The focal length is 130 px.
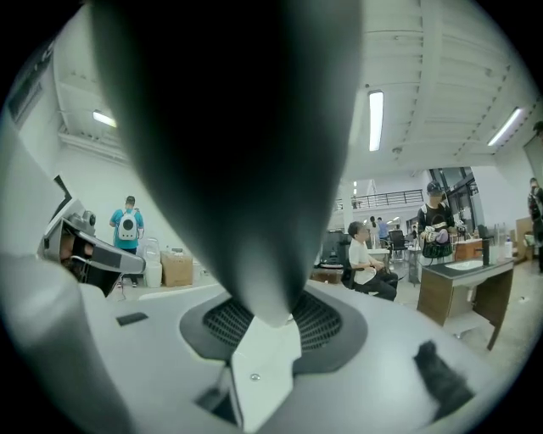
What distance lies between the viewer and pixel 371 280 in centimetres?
132.6

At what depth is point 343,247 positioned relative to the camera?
192.2 cm

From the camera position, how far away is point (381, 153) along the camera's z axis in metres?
2.346

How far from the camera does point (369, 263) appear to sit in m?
1.338

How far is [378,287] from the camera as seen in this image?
122.5cm

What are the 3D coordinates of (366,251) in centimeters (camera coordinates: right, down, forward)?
(117.1, 44.2, 140.4)

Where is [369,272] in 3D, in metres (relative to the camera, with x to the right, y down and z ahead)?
(1.229, 0.721, 1.356)

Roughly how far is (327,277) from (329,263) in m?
0.434

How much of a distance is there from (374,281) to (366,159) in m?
2.860

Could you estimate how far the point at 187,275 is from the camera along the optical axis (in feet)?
7.761

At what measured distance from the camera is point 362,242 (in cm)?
137.6

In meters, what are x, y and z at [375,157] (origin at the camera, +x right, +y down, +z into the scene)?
(2.490, -1.468, 2.507)

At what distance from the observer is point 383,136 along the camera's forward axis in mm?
1837

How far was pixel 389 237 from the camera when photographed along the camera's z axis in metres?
3.400
